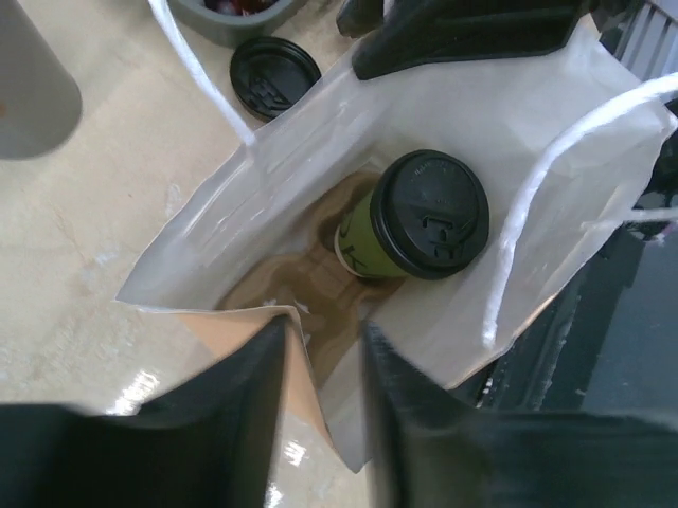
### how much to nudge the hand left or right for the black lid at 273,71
Left by 2.5 inches.

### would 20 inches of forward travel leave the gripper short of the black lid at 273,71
No.

